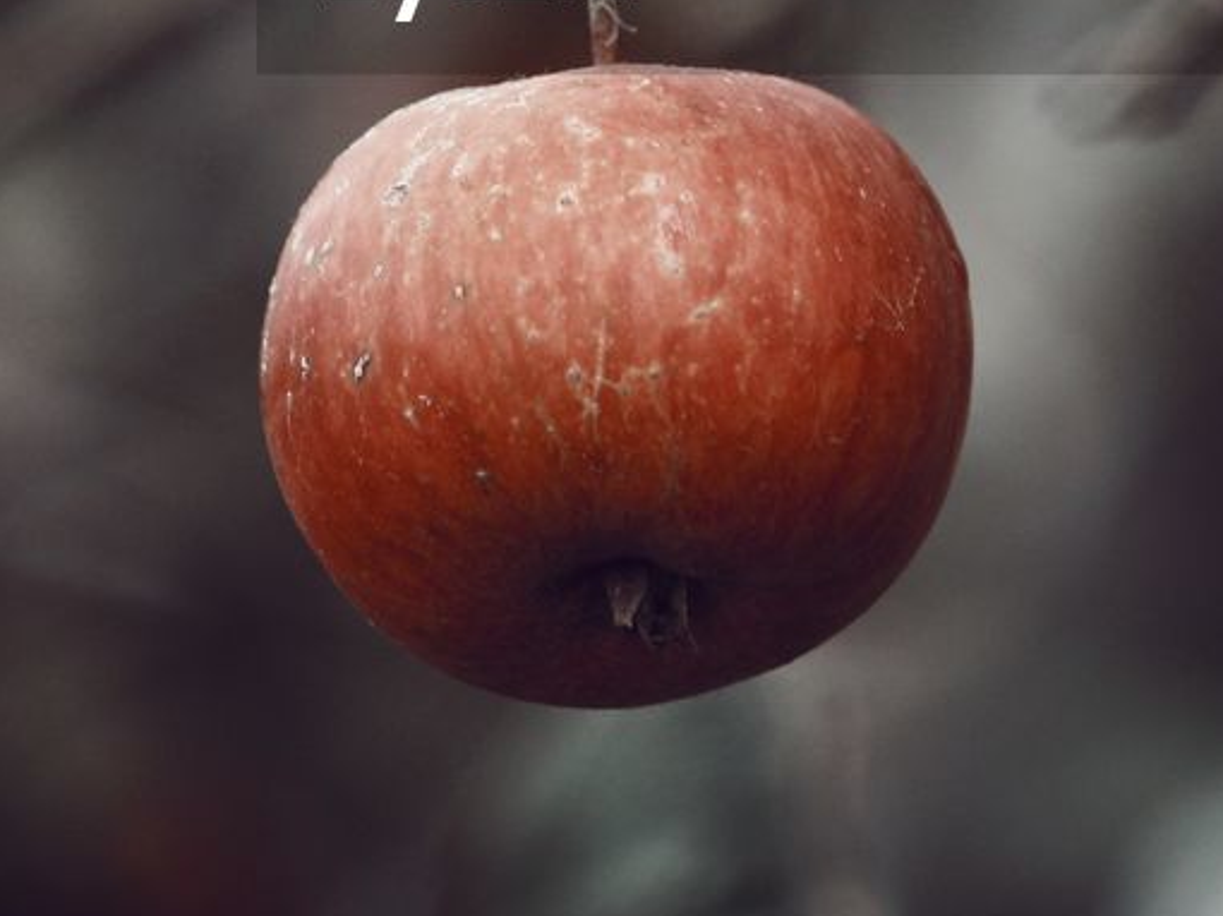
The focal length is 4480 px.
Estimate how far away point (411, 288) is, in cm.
41.7
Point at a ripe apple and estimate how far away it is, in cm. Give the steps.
Position in the image: (617, 377)
Endpoints: (267, 425), (967, 327)
Apparent size = sqrt((967 - 267)**2 + (425 - 327)**2) = 707 px
True size ~ 6.6 cm
Distance = focal length * true size / apparent size = 4480 * 6.6 / 707 = 41.8 cm
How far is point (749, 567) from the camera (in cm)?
42.1
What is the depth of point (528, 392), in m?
0.411
